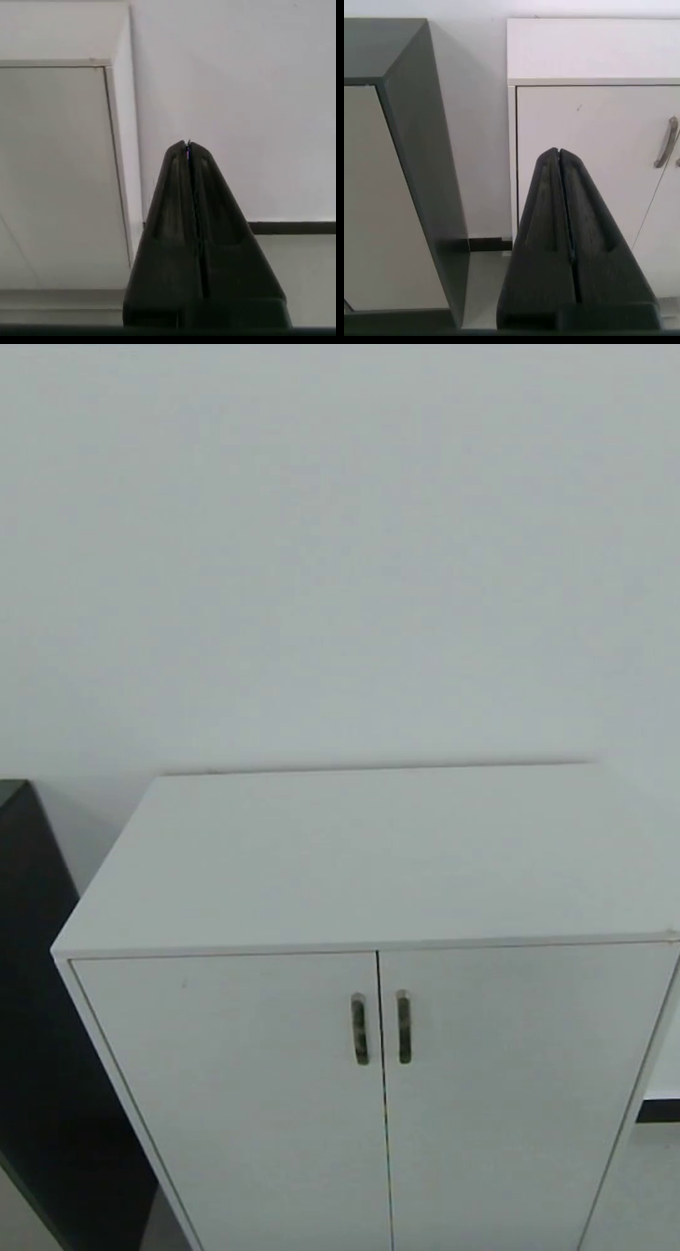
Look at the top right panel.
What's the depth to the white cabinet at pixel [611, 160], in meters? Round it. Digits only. 0.56
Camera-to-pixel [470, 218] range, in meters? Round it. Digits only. 1.16
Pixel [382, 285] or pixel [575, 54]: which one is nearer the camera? pixel [575, 54]
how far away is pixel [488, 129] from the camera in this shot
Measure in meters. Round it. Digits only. 0.91
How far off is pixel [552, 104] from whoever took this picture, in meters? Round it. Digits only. 0.48
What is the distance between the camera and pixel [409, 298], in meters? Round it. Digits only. 0.89
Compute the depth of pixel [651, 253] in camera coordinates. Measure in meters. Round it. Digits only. 0.77
